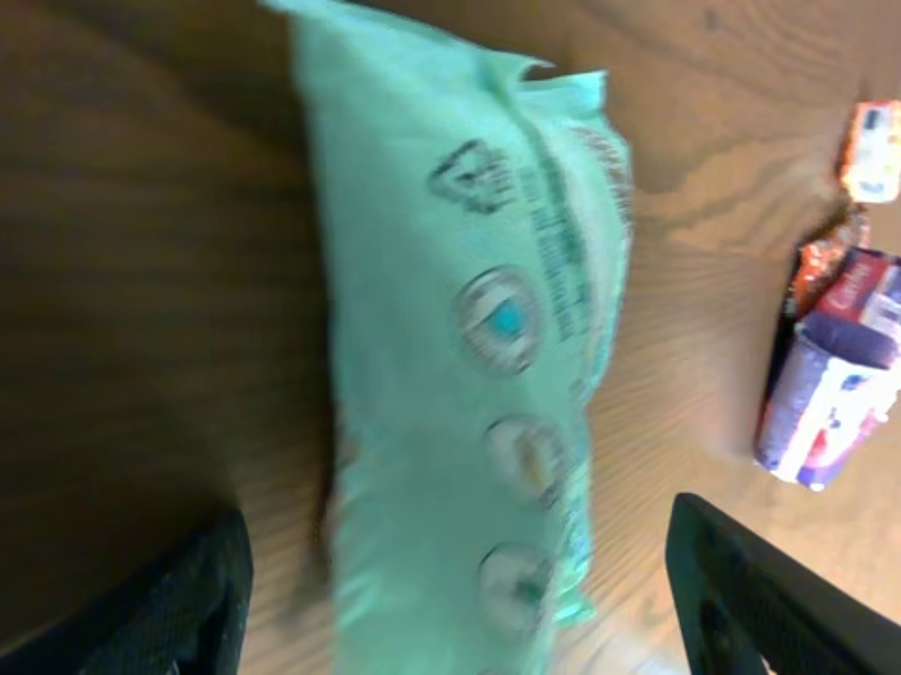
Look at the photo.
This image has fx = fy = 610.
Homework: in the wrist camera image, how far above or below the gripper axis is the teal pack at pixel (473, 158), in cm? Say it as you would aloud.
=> six centimetres up
